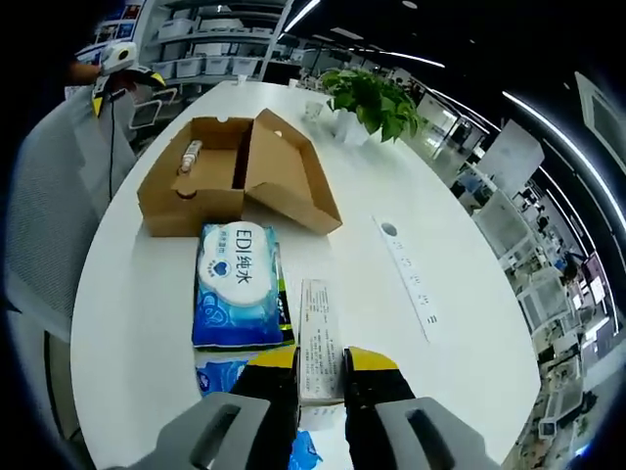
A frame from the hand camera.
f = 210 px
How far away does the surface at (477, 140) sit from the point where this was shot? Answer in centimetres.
394.7 centimetres.
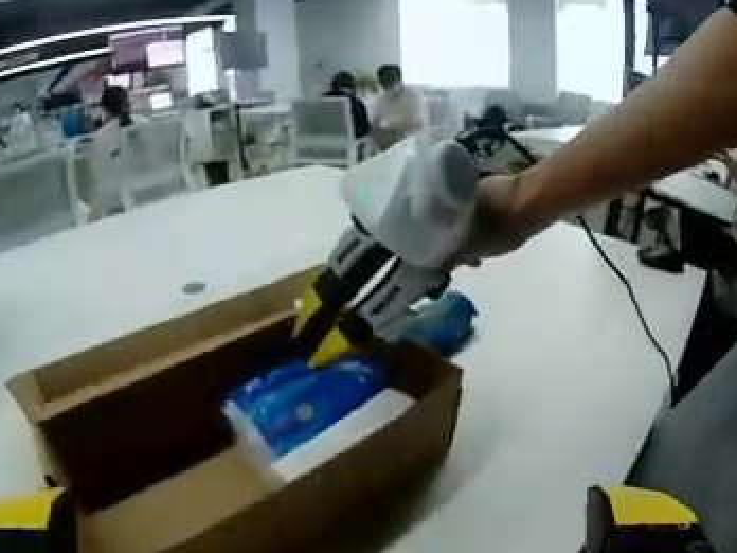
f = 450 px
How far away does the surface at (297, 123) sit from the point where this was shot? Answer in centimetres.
334.5 centimetres.
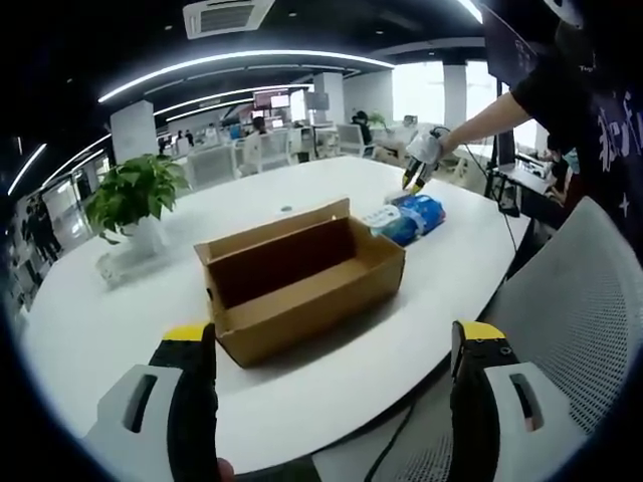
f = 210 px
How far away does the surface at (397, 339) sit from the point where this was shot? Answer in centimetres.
27.6 centimetres.
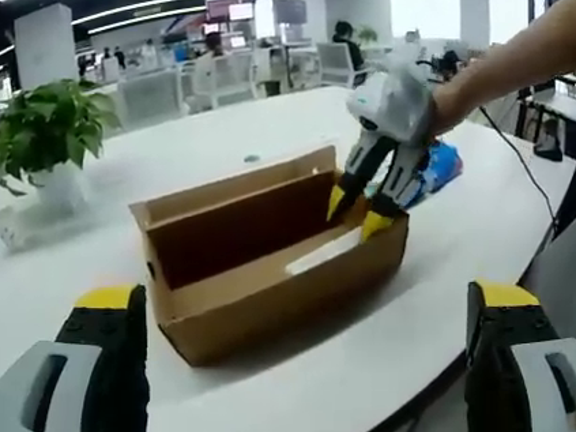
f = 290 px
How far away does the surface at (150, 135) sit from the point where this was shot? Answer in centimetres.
94.6 centimetres.
